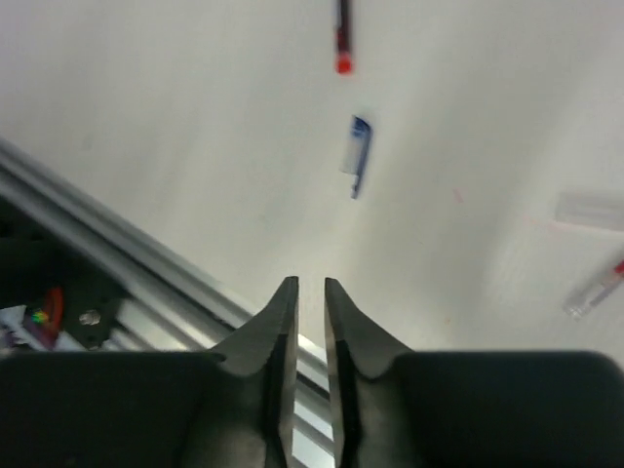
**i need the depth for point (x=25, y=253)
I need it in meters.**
I'd estimate 0.321m.

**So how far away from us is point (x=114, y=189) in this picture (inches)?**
12.9in from the camera.

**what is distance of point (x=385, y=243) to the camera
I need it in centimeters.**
It's about 24.2cm away.

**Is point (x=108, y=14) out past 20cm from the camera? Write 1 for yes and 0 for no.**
1

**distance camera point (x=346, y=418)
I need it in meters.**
It's roughly 0.060m from the lens.

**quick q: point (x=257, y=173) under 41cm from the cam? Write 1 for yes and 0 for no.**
1

